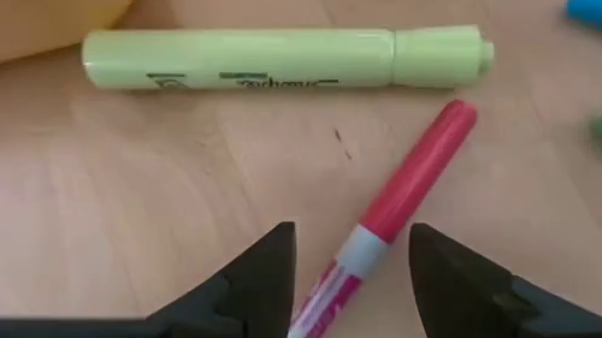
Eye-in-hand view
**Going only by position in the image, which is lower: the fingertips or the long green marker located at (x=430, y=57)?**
In the image, the fingertips appear lower than the long green marker located at (x=430, y=57).

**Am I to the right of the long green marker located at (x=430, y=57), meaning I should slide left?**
No

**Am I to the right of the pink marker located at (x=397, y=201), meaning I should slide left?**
No

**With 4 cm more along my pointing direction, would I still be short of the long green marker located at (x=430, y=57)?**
No

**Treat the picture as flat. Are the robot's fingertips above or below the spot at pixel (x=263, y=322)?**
The robot's fingertips appear above the spot at pixel (x=263, y=322) in the picture.

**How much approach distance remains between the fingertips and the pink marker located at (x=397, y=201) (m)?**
About 0.010 m, forward only.

